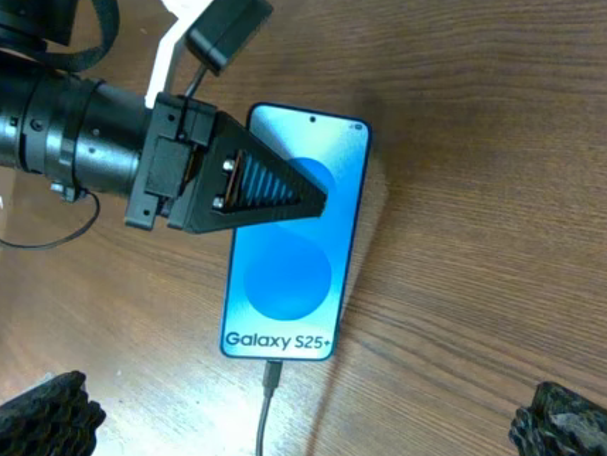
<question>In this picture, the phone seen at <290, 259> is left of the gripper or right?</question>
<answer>My answer: left.</answer>
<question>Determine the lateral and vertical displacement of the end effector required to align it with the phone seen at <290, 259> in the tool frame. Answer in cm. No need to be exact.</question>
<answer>You'd move 1 cm left and 6 cm down.</answer>
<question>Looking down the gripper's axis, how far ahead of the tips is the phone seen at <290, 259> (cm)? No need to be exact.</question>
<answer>About 18 cm along the axis.</answer>
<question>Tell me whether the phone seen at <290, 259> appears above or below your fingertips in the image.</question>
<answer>In the image, the phone seen at <290, 259> is above the fingertips.</answer>
